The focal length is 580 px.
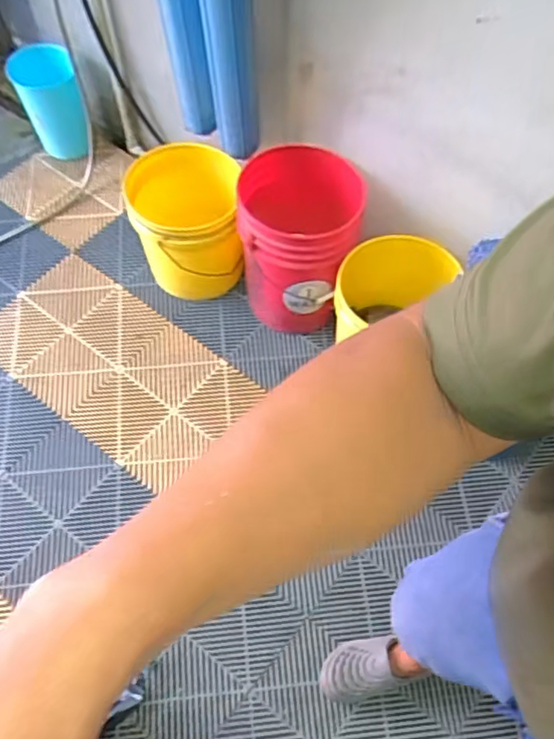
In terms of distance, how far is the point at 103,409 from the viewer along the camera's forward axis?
1540 mm

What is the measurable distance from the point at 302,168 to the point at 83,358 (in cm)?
76.8

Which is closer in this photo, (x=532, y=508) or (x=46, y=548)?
(x=532, y=508)

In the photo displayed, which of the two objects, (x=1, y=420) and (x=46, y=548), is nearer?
(x=46, y=548)

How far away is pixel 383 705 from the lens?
111.9 cm

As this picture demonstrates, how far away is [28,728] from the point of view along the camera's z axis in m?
0.159

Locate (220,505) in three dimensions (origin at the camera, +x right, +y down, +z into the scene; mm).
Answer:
(-22, 56, 222)

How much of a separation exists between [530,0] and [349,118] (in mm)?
438

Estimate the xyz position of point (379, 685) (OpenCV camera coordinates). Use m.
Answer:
(0.216, 0.661, 1.089)

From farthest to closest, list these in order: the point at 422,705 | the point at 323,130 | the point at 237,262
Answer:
the point at 237,262 > the point at 323,130 > the point at 422,705

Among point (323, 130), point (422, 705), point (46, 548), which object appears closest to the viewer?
point (422, 705)

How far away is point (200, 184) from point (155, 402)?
580 millimetres

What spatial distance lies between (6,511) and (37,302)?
0.654 metres

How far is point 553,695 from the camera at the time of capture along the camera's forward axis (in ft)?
1.063

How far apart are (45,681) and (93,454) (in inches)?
53.68

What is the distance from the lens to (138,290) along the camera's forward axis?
1.788 metres

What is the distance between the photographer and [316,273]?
4.871 ft

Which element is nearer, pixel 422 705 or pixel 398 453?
pixel 398 453

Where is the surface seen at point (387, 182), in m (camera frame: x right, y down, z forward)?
(0.247, -0.391, 1.352)

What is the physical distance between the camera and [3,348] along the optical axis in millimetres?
1665

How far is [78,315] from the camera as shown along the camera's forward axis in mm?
1735

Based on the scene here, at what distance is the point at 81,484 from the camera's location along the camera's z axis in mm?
1420

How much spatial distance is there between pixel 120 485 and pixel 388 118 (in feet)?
3.413
